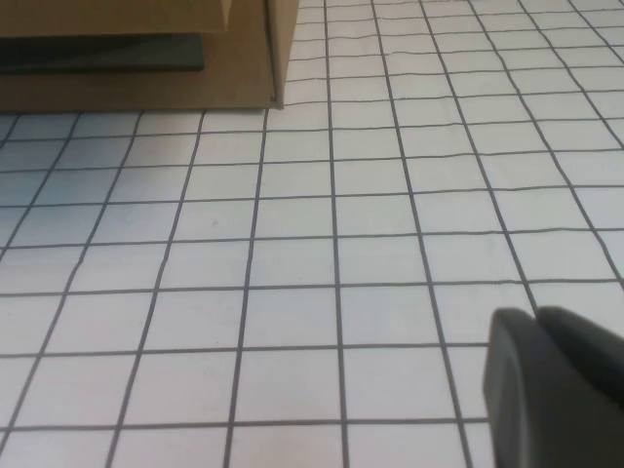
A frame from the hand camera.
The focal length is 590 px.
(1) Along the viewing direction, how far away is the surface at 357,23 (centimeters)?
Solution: 57.6 centimetres.
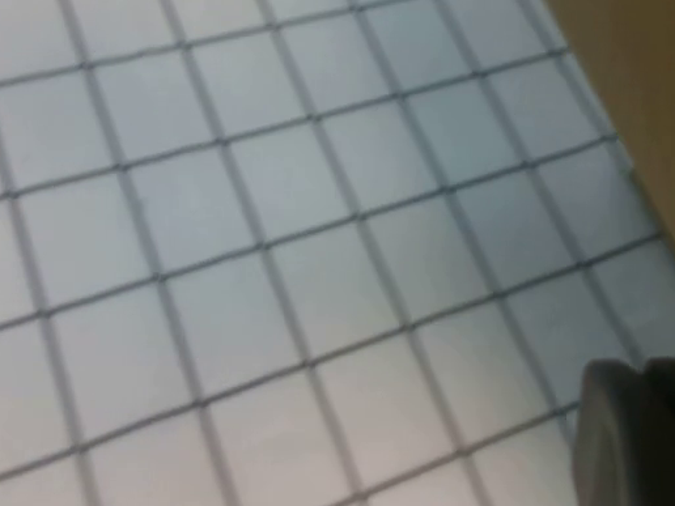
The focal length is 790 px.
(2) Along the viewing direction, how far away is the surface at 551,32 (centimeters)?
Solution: 39.5 centimetres.
